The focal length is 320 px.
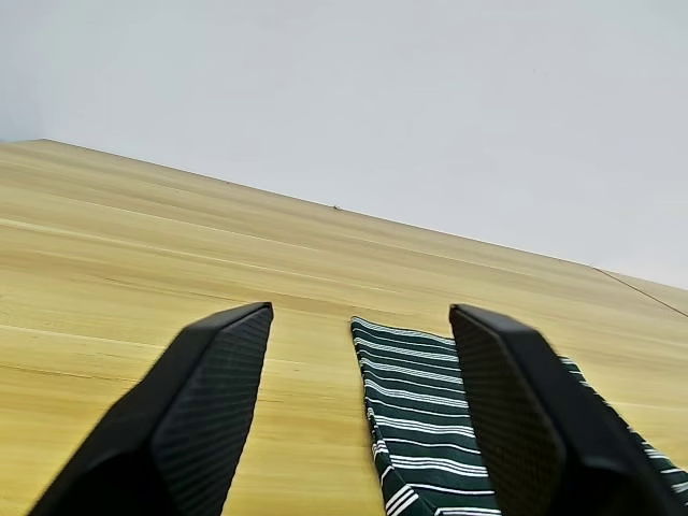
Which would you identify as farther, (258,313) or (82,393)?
(82,393)

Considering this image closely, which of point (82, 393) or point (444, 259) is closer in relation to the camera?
point (82, 393)

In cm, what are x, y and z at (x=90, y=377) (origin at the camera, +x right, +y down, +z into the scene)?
(-18.3, 7.0, 23.2)

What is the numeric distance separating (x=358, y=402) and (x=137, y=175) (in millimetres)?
621

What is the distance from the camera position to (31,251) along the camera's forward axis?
0.337m

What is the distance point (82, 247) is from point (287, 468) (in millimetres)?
340

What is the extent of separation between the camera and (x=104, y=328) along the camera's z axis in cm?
27.4

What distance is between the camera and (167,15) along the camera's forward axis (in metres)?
0.632

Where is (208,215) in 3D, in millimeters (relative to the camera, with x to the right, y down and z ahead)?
(-240, -109, 557)

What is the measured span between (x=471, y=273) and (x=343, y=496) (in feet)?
1.812

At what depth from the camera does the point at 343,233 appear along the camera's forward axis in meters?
0.672

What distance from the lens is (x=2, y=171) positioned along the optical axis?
48.5 cm

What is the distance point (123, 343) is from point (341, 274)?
29.7 centimetres

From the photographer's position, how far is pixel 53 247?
1.160 ft

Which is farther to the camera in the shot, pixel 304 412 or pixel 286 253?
pixel 286 253

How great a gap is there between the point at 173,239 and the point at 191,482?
449 millimetres

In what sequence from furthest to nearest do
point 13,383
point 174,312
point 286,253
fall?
point 286,253, point 174,312, point 13,383

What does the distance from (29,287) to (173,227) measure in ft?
0.689

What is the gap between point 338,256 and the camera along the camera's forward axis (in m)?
0.565

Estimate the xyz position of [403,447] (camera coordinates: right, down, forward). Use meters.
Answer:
(0.042, 0.127, 0.246)

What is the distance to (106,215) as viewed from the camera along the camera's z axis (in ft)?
1.487

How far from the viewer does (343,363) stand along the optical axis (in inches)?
12.63

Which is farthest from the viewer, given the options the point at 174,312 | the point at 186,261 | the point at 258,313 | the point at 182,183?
the point at 182,183
